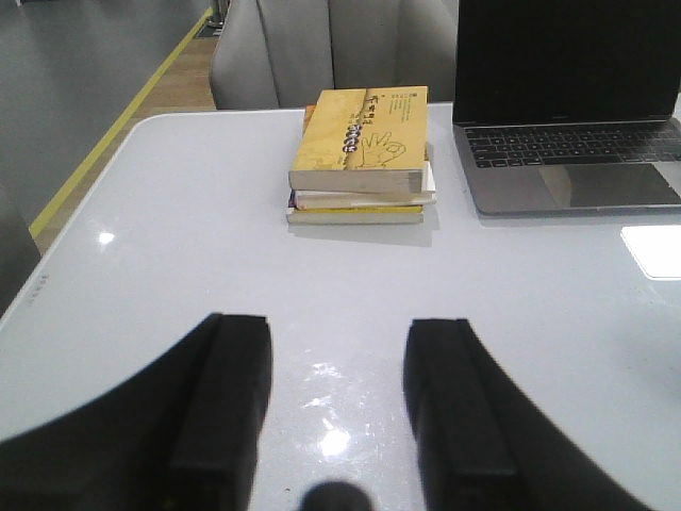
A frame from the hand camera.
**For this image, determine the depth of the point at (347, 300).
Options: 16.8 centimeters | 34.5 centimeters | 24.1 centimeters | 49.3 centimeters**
49.3 centimeters

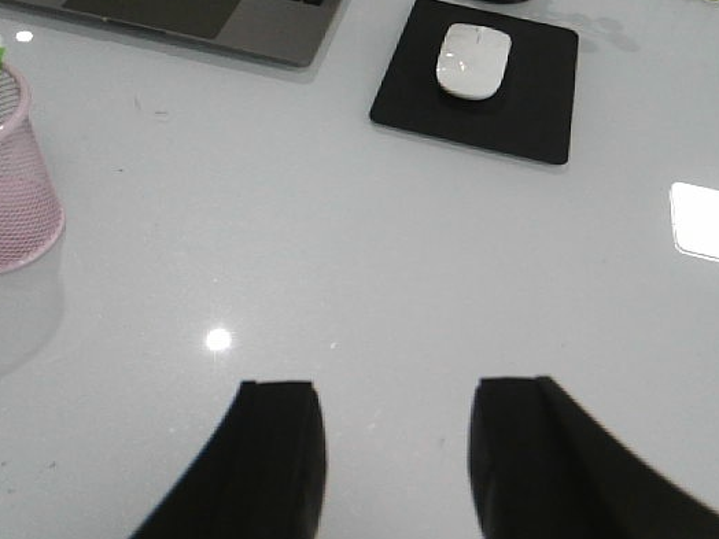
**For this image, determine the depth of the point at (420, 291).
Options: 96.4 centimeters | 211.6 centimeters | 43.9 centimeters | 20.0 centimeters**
43.9 centimeters

